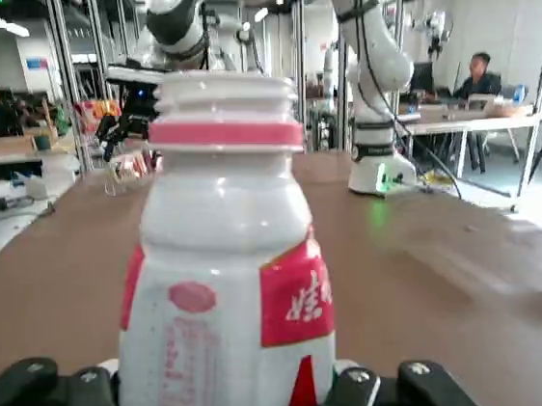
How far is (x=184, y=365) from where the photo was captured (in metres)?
0.083

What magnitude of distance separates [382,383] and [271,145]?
0.074 metres

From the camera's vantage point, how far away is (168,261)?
0.274 ft

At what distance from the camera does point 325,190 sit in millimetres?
1173

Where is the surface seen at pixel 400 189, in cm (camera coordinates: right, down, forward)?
(37.4, -3.8, 109.5)

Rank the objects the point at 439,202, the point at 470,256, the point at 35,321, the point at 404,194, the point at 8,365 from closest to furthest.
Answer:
the point at 8,365 < the point at 35,321 < the point at 470,256 < the point at 439,202 < the point at 404,194

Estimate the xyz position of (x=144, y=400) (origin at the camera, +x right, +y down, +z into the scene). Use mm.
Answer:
(-30, 48, 87)

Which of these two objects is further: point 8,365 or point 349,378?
point 8,365

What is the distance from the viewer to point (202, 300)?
8.1 centimetres

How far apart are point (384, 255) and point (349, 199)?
0.371m

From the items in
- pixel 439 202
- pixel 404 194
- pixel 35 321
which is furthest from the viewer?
pixel 404 194

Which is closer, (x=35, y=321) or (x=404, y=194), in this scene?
(x=35, y=321)

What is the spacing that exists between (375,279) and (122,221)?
67.2 centimetres

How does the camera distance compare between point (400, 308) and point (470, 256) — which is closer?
point (400, 308)

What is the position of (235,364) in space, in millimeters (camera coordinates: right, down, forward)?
(-8, 36, 82)

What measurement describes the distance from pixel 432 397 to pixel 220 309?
0.185ft

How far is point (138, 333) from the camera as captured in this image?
0.087 m

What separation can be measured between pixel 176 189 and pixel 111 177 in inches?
48.82

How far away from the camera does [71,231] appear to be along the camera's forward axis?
3.024ft

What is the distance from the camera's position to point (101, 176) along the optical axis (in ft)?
4.890

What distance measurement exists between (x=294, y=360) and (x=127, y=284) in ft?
0.148

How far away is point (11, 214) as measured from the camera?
1.101 metres

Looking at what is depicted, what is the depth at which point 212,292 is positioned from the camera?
81mm
